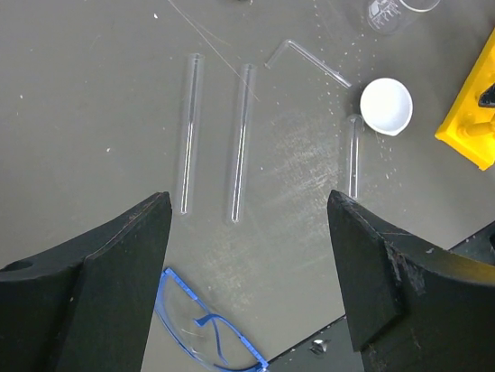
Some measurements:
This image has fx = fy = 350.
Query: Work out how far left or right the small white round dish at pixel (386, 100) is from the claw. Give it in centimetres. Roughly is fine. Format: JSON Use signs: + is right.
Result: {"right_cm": 16}
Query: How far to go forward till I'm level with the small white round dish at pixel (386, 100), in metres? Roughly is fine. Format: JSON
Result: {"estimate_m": 0.24}
